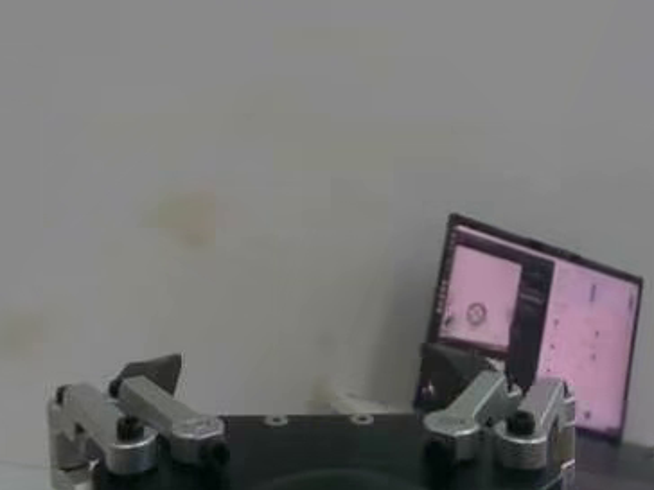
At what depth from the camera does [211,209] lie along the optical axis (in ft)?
2.407

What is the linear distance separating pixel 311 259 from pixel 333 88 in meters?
0.229

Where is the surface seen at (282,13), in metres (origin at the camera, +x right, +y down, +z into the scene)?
(-0.058, -0.300, 0.755)

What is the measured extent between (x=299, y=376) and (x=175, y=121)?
36.7cm

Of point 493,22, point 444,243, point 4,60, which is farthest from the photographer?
point 493,22

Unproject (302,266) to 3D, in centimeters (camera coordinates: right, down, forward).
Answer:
(-3.4, 2.8, 78.6)

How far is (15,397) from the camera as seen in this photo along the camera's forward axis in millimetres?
651

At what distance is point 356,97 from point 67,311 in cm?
46.0

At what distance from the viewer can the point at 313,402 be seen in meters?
0.801

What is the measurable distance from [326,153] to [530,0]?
410 millimetres

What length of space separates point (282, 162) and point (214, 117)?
0.105 metres

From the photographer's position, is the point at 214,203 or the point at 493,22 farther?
the point at 493,22

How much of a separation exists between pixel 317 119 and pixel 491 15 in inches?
12.62

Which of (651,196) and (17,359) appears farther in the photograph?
(651,196)

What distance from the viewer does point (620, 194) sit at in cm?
99.1

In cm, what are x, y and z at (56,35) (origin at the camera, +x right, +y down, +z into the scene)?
(-31.4, -24.4, 65.2)

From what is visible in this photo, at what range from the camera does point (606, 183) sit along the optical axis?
38.53 inches

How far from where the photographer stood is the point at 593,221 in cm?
97.5

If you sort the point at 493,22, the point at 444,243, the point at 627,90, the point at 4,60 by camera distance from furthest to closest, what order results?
the point at 627,90, the point at 493,22, the point at 444,243, the point at 4,60

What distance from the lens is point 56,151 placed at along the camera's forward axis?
0.660 m

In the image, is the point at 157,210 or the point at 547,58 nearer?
the point at 157,210

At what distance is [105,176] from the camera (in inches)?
26.83

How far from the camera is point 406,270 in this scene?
0.850 metres
